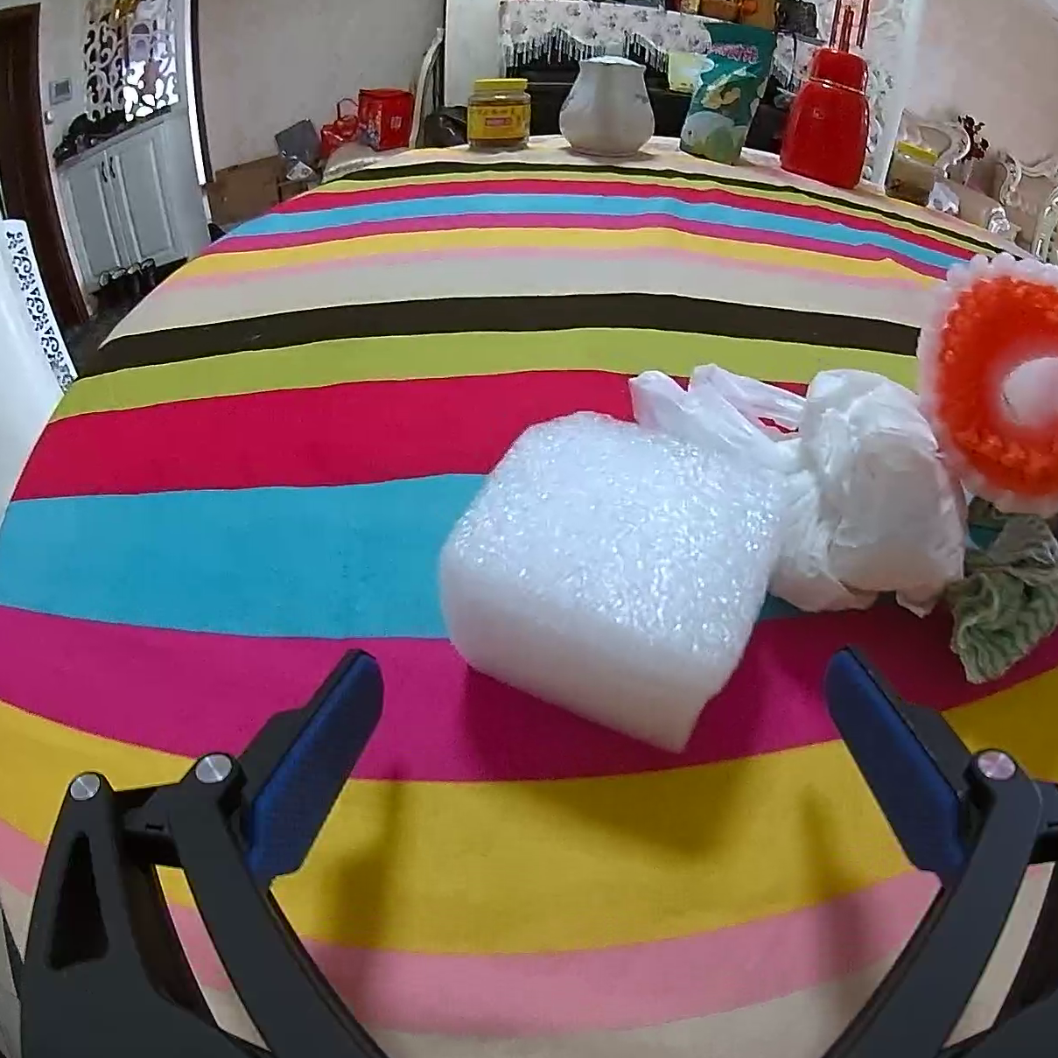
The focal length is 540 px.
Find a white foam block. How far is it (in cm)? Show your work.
Location: (605, 569)
Edges: (468, 509), (753, 625)
Apparent span = √((753 − 468)² + (625 − 509)²) = 308 px
True span ≈ 6.4 cm
Depth = focal length × true span / apparent span = 540 × 6.4 / 308 = 11.2 cm
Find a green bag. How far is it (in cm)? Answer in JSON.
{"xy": [736, 71], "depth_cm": 58.1}
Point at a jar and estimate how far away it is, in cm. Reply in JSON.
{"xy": [498, 107], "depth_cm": 57.4}
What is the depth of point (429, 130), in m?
1.892
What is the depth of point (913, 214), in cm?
65.1
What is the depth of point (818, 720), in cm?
13.6
